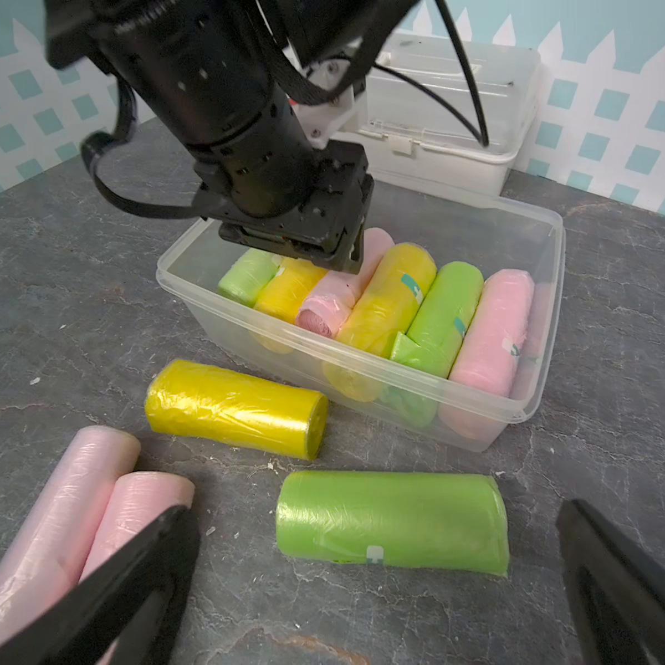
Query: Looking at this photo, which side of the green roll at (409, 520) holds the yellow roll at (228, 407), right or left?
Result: left
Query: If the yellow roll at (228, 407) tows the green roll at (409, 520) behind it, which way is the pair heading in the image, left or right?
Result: left
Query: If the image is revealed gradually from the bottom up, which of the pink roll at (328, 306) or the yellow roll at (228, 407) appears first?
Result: the yellow roll
